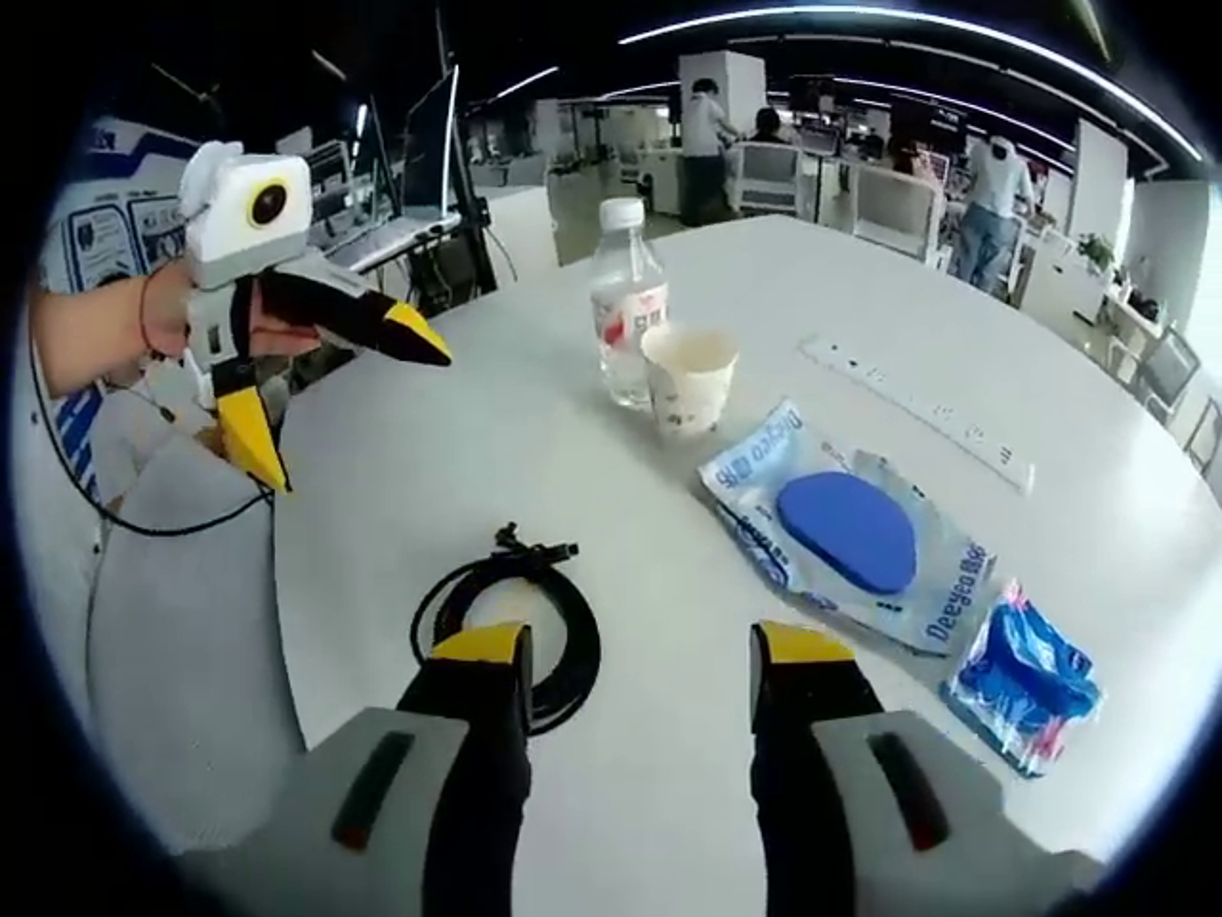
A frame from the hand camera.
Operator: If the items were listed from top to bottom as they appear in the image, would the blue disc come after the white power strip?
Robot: Yes
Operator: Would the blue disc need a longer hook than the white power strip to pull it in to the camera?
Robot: No
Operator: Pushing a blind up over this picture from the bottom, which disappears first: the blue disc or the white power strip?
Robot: The blue disc
